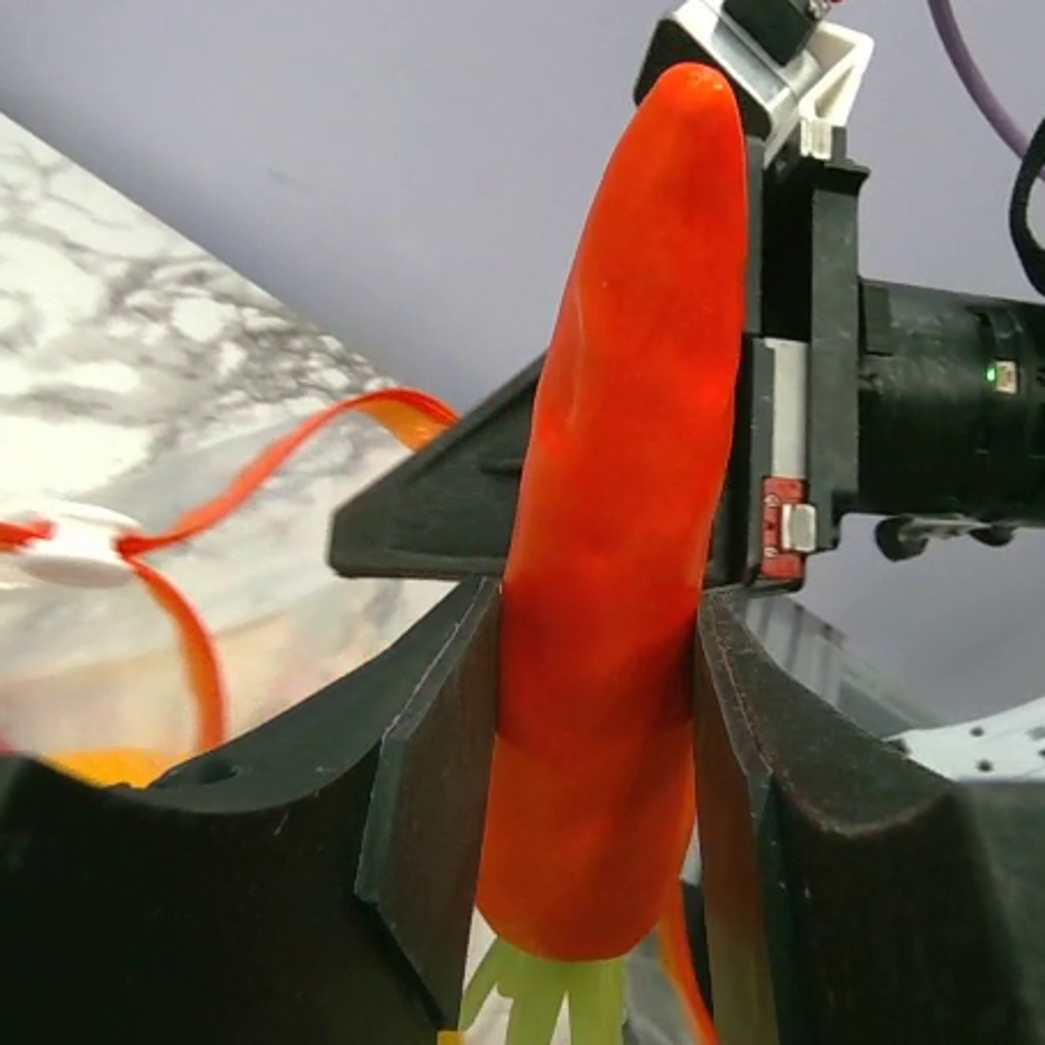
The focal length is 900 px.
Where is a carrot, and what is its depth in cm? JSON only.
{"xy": [588, 827], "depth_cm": 13.9}
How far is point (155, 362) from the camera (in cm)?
58.0
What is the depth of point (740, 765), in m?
0.08
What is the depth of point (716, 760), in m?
0.09
